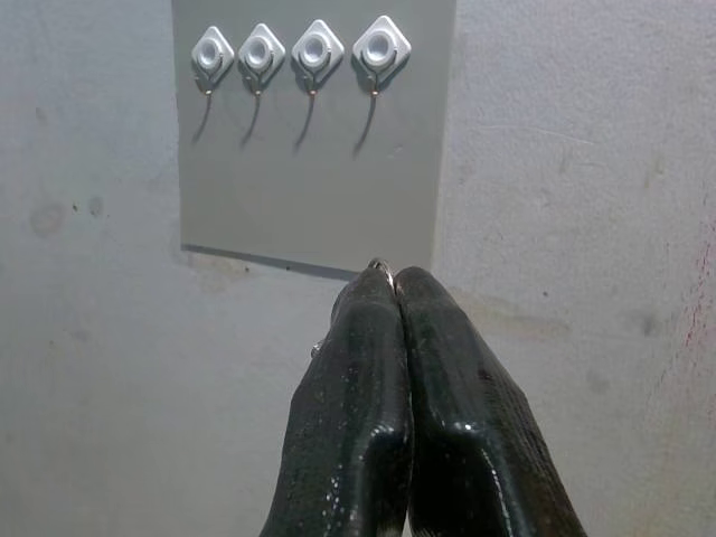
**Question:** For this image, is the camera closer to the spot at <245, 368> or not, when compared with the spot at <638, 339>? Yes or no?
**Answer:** No.

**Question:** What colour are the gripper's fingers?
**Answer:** The gripper's fingers are black.

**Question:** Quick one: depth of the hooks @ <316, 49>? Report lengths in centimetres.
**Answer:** 41.3 cm.

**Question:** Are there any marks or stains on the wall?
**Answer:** Yes, there are some.

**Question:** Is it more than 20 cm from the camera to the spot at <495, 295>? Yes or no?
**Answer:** Yes.

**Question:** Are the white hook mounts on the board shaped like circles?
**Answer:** No, the hook mounts are diamond-shaped with rounded corners.

